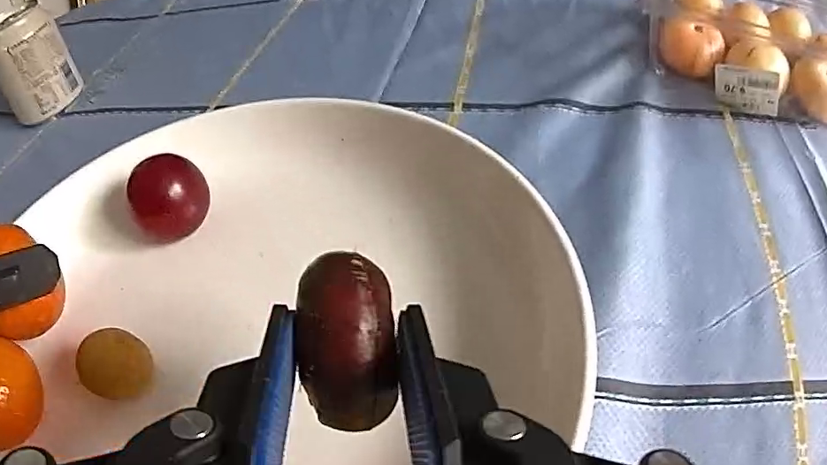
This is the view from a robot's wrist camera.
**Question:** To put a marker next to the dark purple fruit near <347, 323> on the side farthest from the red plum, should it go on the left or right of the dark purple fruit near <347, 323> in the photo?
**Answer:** Right

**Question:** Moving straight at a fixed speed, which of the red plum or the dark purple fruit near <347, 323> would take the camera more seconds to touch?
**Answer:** The red plum

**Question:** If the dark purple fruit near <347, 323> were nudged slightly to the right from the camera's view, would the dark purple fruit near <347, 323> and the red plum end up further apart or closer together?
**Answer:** Further apart

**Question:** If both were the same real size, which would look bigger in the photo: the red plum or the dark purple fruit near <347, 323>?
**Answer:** The dark purple fruit

